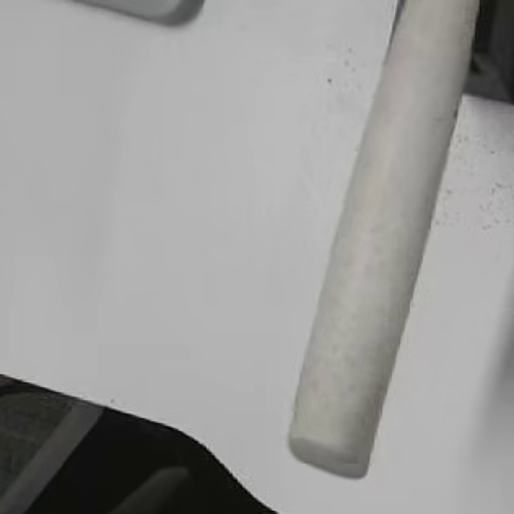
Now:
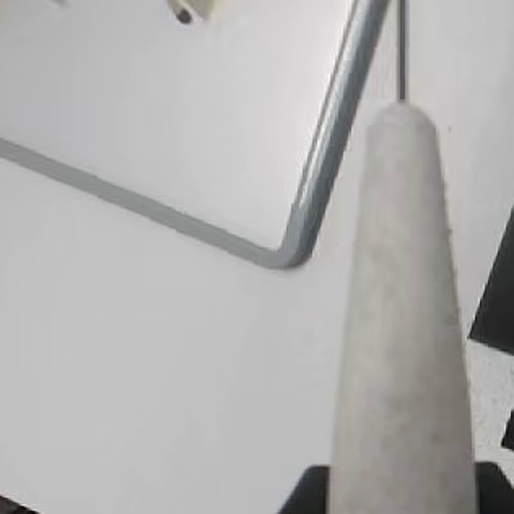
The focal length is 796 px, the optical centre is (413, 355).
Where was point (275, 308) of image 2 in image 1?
[173, 71]
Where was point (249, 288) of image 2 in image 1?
[141, 52]
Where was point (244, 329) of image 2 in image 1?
[141, 101]
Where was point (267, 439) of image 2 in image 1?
[179, 228]
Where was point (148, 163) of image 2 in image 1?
out of view
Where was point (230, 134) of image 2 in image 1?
out of view
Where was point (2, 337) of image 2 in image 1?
out of view
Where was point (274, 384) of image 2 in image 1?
[179, 162]
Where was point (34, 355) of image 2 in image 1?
out of view
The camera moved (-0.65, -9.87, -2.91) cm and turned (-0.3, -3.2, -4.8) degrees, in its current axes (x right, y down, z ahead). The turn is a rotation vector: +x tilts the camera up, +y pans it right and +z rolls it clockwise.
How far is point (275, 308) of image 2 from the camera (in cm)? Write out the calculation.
Same point in image 1: (173, 71)
Lens distortion: small
With the camera's turn undone = (173, 71) rotated by (0.3, 3.2, 4.8) degrees = (245, 53)
Disparity in y = 53 − 308 = -255 px
Pixels from centre = 53 − 355 = -302 px
Depth = (focal length × move down − pixels from centre × move ahead) / disparity = (796 × (-9.87) − (-302) × (-2.91)) / (-255) = (-7856.52 − 878.82) / (-255) = -8735.34 / (-255) = 34.3 cm
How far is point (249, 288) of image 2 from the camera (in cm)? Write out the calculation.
Same point in image 1: (141, 52)
Lens distortion: small
With the camera's turn undone = (141, 52) rotated by (0.3, 3.2, 4.8) degrees = (215, 33)
Disparity in y = 33 − 288 = -255 px
Pixels from centre = 33 − 355 = -322 px
Depth = (focal length × move down − pixels from centre × move ahead) / disparity = (796 × (-9.87) − (-322) × (-2.91)) / (-255) = (-7856.52 − 937.02) / (-255) = -8793.54 / (-255) = 34.5 cm
